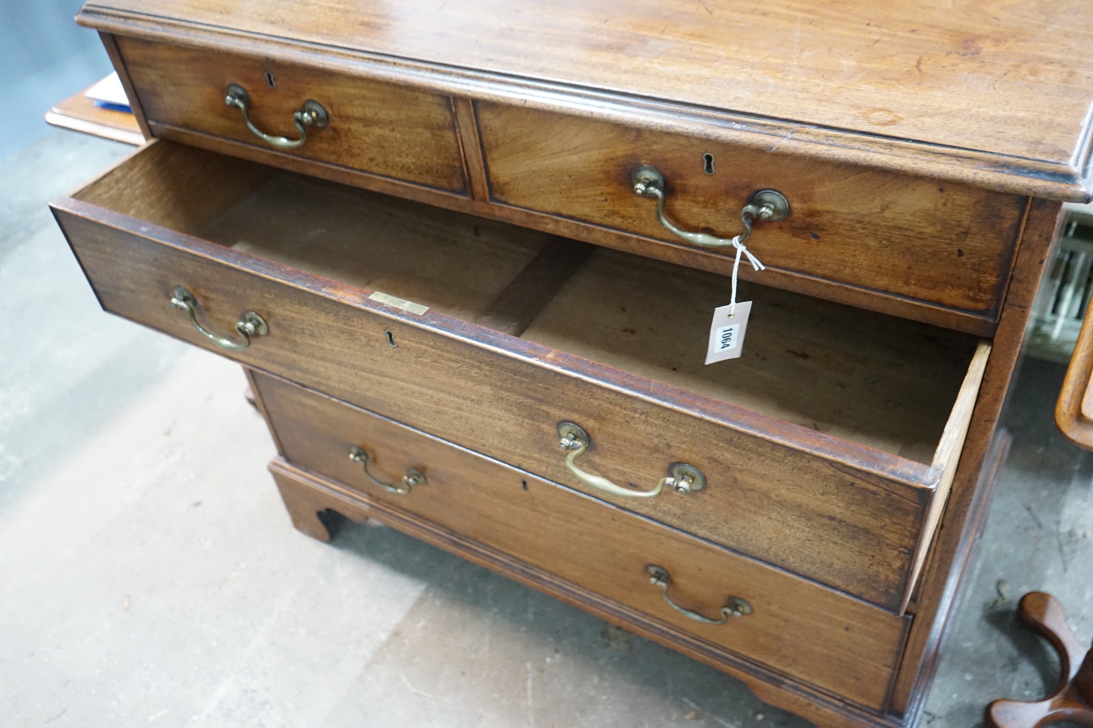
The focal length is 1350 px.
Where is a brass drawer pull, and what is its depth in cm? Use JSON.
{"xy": [748, 214], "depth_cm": 120.9}
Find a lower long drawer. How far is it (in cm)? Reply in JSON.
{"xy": [596, 546], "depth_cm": 156.3}
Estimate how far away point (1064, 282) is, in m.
1.910
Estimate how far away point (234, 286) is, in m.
1.414
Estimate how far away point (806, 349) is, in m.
1.427
